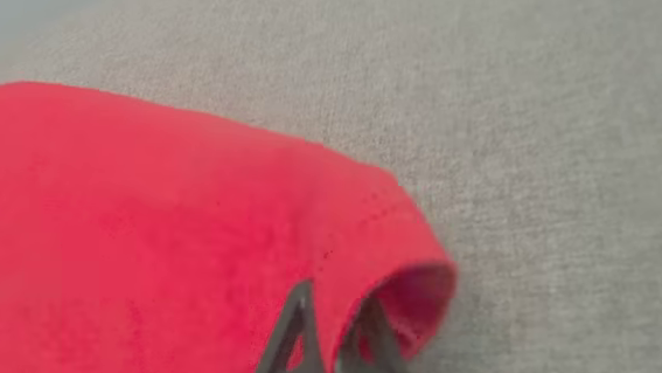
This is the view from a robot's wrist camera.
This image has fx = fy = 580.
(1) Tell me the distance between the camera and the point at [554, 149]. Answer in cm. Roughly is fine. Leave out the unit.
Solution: 13
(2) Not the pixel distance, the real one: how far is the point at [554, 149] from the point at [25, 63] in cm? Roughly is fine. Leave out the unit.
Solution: 28
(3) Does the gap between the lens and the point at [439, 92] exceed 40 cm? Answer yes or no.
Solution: No
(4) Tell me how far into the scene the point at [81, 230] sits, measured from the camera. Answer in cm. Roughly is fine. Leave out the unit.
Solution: 13
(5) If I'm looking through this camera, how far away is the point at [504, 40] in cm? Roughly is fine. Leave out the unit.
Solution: 15
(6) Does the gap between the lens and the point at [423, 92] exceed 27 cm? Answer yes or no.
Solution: No
